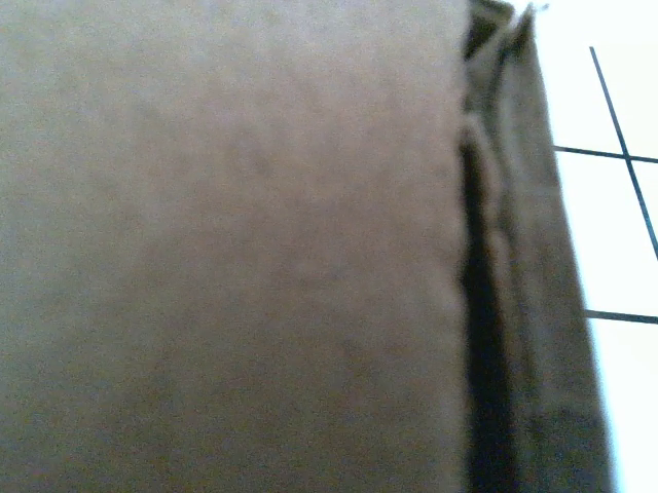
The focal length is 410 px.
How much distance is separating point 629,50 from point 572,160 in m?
0.124

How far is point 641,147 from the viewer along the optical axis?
243 mm

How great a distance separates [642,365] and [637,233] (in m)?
0.073

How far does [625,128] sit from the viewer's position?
0.814 feet

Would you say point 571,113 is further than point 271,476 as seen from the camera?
Yes

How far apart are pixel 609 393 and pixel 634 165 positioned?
0.139m

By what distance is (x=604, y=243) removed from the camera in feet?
0.687

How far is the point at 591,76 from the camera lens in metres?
0.266

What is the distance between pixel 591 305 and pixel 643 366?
0.107 ft

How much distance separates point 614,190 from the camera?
8.90 inches

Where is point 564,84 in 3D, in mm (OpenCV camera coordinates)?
(153, -107, 260)

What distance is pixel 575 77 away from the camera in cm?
26.4

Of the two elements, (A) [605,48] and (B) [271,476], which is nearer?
(B) [271,476]

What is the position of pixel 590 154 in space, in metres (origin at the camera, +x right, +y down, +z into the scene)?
(0.153, -0.056, 0.236)

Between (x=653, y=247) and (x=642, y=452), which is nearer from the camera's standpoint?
(x=642, y=452)

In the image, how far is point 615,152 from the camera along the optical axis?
9.39 inches

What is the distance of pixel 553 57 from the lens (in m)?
0.271

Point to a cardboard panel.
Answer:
(226, 247)
